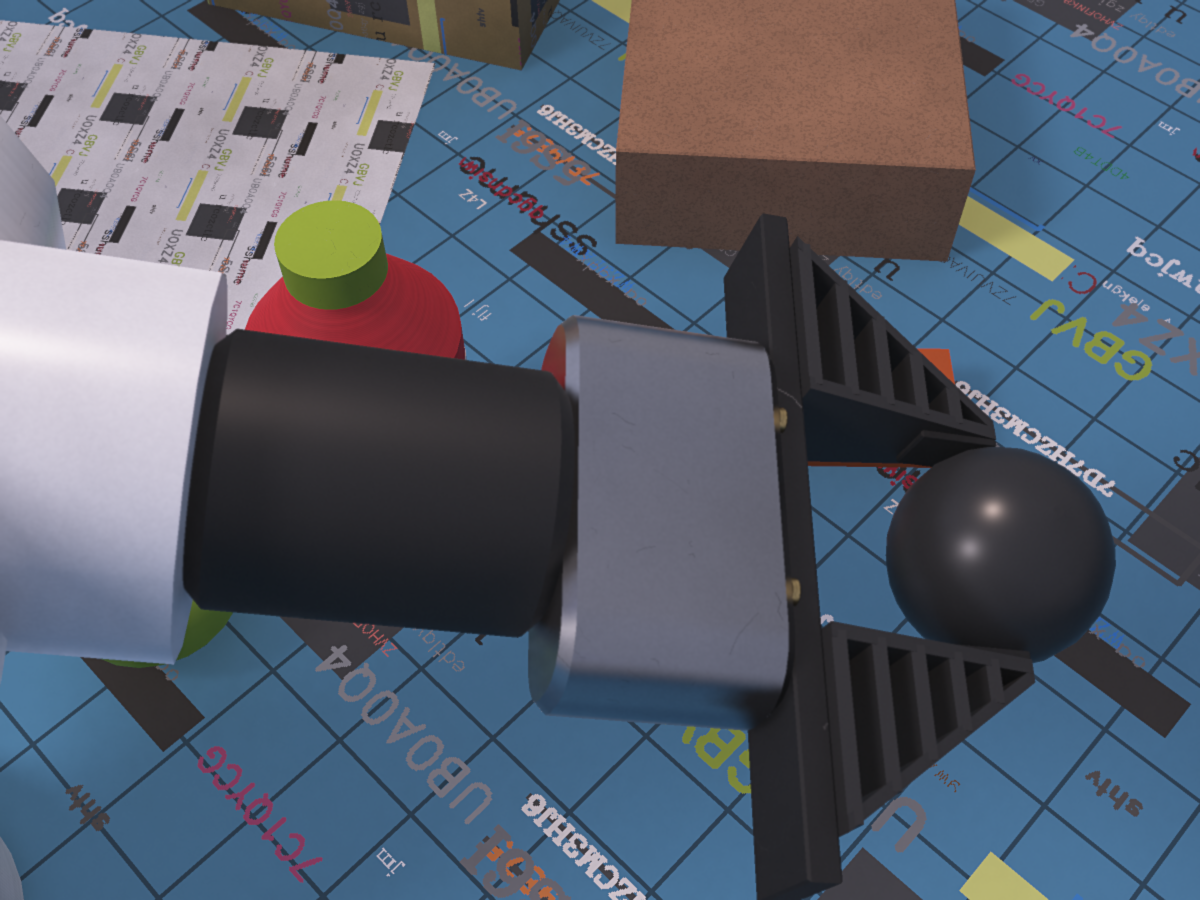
Query: Looking at this photo, what's the depth of the box seen at (794, 125), in inches? A rough figure will do.
Result: Roughly 20 in
Query: Please identify which of the ball seen at (1001, 553) and pixel (259, 9) is nearest the camera.
Result: The ball seen at (1001, 553)
Query: please estimate depth for pixel (606, 892)
Give it in inches. A rough figure will do.
Result: Roughly 16 in
Query: What's the depth of pixel (860, 14) in this frame, in inches? A rough figure will do.
Result: Roughly 22 in
Query: Between pixel (471, 814) and pixel (45, 327), which is further from where the shot was taken?
Result: Pixel (471, 814)
Query: how far is it the box seen at (794, 125) to the ball seen at (1001, 553)
Give it in inches. A rough figure will do.
Result: Roughly 12 in
Query: Measure pixel (427, 338) to pixel (968, 831), straight line. Give it in inches. A rough figure will do.
Result: Roughly 9 in
